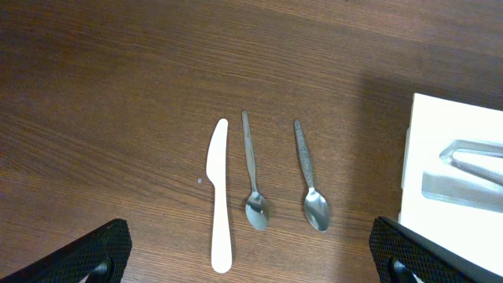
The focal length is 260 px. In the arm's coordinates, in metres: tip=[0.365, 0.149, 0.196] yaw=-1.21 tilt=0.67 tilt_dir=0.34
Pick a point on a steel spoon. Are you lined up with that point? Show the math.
Steel spoon: at (317, 209)
Going straight down, the gripper lands at: (247, 208)
Offset right in the picture ≈ 0.081 m
Offset up in the picture ≈ -0.001 m
Picture right, in the arm's axes = (cos(yaw), sin(yaw)) = (cos(-1.21), sin(-1.21)) = (0.353, -0.936)
Picture up, in the arm's axes = (-sin(yaw), cos(yaw)) = (0.936, 0.353)
Move = offset right * picture right + offset up * picture up = 0.081 * (0.353, -0.936) + (-0.001) * (0.936, 0.353) = (0.028, -0.076) m
Goal = tip + move = (0.365, 0.149) + (0.028, -0.076) = (0.393, 0.073) m
Length of the move = sqrt(0.028^2 + (-0.076)^2) = 0.081 m
Lined up (within 0.02 m)? 0.081 >= 0.02, so no
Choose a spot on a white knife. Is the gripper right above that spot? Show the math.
White knife: at (215, 162)
Going straight down, the gripper lands at: (247, 208)
Offset right in the picture ≈ -0.039 m
Offset up in the picture ≈ 0.053 m
Picture right, in the arm's axes = (cos(yaw), sin(yaw)) = (cos(-1.21), sin(-1.21)) = (0.353, -0.936)
Picture up, in the arm's axes = (-sin(yaw), cos(yaw)) = (0.936, 0.353)
Move = offset right * picture right + offset up * picture up = -0.039 * (0.353, -0.936) + 0.053 * (0.936, 0.353) = (0.036, 0.055) m
Goal = tip + move = (0.365, 0.149) + (0.036, 0.055) = (0.401, 0.204) m
Length of the move = sqrt(0.036^2 + 0.055^2) = 0.066 m
Lined up (within 0.02 m)? 0.066 >= 0.02, so no
